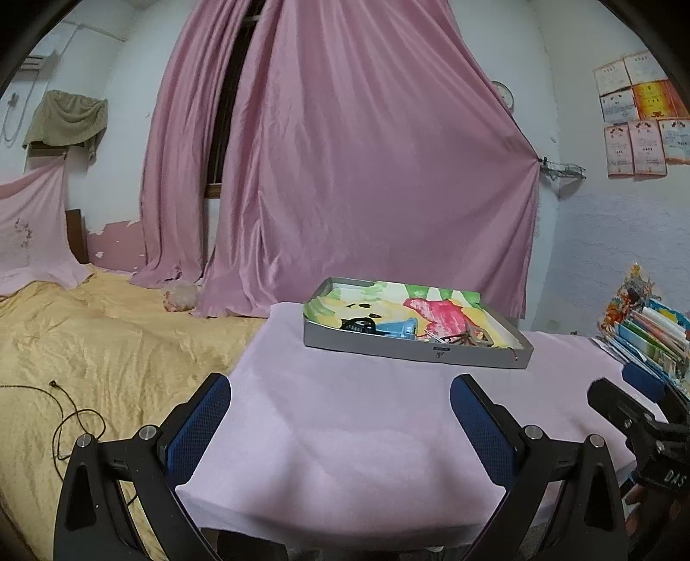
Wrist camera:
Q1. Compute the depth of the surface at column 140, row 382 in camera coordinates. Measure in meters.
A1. 0.519 m

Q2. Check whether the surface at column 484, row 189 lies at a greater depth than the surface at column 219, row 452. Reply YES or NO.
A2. YES

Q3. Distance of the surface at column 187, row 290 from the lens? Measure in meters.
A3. 1.151 m

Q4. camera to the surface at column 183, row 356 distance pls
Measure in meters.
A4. 0.696 m

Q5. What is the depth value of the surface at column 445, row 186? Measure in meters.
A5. 1.071 m

